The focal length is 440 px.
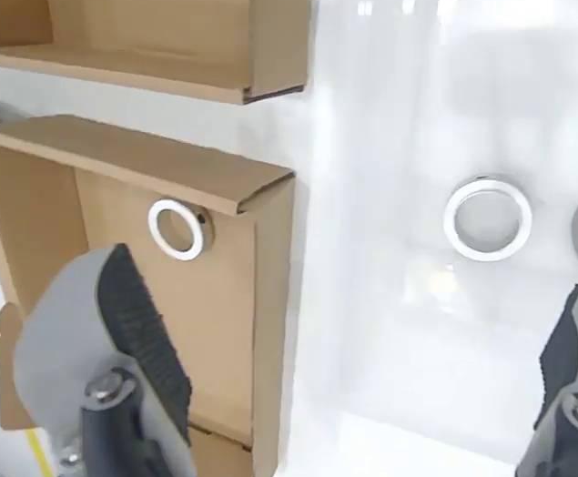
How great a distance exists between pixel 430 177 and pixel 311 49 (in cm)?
10.2

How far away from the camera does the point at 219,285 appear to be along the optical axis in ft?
1.197

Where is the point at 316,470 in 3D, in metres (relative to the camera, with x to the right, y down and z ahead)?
(0.025, 0.226, 0.409)

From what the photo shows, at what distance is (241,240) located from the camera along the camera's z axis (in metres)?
0.335

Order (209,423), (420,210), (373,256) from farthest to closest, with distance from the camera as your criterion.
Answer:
(209,423)
(373,256)
(420,210)

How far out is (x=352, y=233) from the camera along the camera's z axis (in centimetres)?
29.2

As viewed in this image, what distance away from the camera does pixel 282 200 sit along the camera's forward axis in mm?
281

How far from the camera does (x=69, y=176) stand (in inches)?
15.37

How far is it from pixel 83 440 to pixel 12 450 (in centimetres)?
339.0

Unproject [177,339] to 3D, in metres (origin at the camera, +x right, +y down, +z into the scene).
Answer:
(-0.104, 0.096, 0.421)

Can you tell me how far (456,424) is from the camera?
312mm

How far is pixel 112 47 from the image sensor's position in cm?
32.4

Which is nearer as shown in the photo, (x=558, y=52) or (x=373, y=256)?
(x=558, y=52)

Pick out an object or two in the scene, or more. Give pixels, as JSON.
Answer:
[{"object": "flat metal ring", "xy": [487, 221]}]

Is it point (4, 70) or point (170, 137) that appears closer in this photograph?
point (170, 137)

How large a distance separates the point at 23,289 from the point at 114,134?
17.1 centimetres

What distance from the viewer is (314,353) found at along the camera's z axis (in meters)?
0.349

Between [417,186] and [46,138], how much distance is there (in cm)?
24.4
